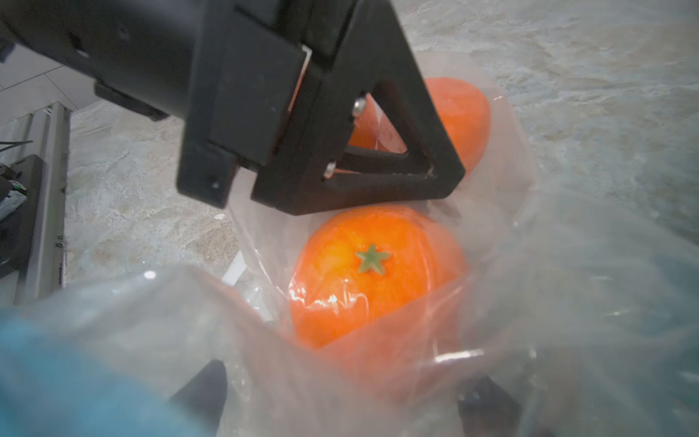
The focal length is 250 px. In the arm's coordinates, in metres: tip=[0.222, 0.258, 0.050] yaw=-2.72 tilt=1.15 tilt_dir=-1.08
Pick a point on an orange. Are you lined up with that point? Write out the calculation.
Orange: at (378, 272)
Spot straight below the gripper: (353, 389)
Gap right in the image: about 0.018 m
Gap up in the image: about 0.029 m
Image right, in the arm's axes = (cos(yaw), sin(yaw)) = (cos(-2.72), sin(-2.72)) = (-0.912, -0.409)
Image up, in the arm's axes = (-sin(yaw), cos(yaw)) = (0.409, -0.912)
Move = gap right * image right + gap up * image up = 0.018 * (-0.912, -0.409) + 0.029 * (0.409, -0.912) = (-0.005, -0.034) m
New position = tip + move = (0.222, 0.258) + (-0.005, -0.034) = (0.217, 0.224) m
Length of the move = sqrt((-0.005)^2 + (-0.034)^2) = 0.034 m
Lined up (within 0.02 m)? 0.034 >= 0.02, so no
